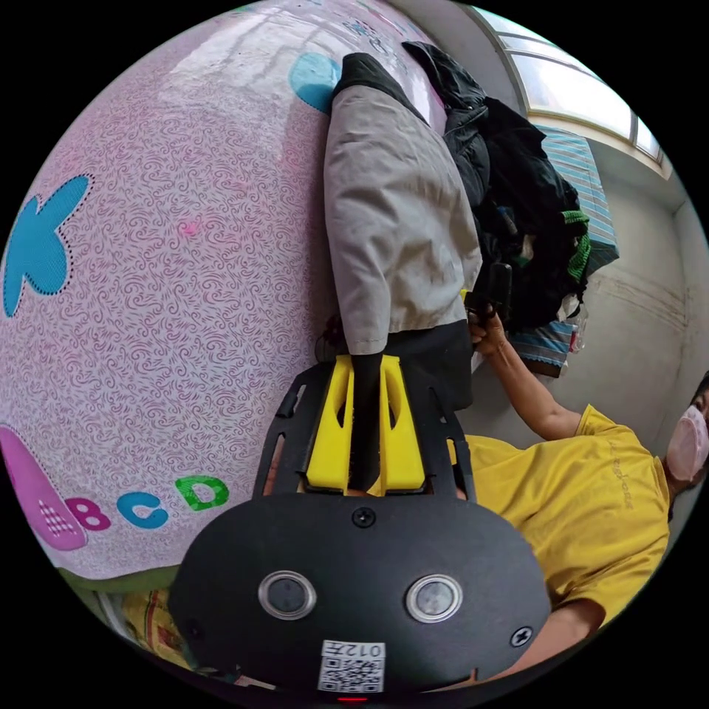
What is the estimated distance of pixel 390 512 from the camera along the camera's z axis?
47 millimetres

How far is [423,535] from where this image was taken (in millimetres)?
41

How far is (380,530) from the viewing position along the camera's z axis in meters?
0.04

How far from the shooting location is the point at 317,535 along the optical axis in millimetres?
42

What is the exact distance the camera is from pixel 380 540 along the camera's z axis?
0.04 metres

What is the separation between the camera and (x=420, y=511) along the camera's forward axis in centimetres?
4.7
